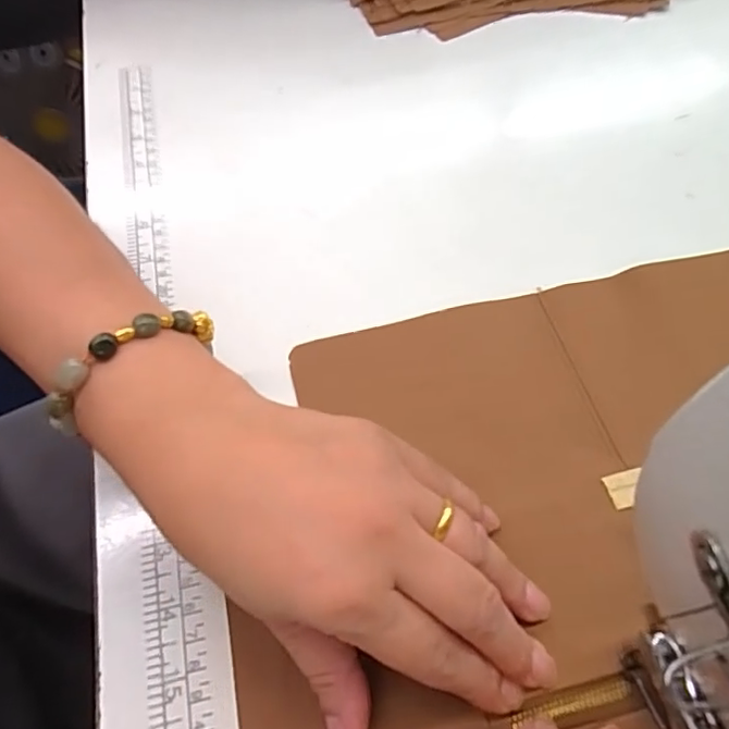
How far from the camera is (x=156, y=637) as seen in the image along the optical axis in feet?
0.816

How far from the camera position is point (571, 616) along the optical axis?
0.822 feet

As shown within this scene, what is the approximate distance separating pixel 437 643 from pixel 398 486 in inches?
1.99

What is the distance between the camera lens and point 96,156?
36.0 centimetres

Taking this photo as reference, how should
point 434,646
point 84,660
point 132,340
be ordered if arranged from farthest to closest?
point 84,660 > point 132,340 > point 434,646

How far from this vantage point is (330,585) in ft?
0.634

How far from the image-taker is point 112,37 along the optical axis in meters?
0.419

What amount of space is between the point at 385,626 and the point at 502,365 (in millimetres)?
143

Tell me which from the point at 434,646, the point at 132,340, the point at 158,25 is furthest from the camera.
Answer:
the point at 158,25

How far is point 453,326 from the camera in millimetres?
308

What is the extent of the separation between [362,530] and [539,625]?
3.80 inches

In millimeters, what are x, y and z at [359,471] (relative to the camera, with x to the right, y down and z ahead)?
(-2, 36, 213)

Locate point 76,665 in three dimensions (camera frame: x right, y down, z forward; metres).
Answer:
(-0.177, 0.183, 0.387)

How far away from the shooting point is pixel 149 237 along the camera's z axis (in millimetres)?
336

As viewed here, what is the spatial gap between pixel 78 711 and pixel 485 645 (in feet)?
0.957

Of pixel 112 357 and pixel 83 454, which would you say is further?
pixel 83 454

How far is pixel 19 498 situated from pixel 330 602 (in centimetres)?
31.1

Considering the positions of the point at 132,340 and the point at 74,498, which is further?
the point at 74,498

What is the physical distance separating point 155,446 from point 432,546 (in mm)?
102

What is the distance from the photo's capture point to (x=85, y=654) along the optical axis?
15.29 inches

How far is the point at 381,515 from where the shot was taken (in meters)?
0.204

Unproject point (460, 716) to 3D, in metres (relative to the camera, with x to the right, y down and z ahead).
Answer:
(0.034, 0.125, 0.233)

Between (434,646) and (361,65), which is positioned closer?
(434,646)
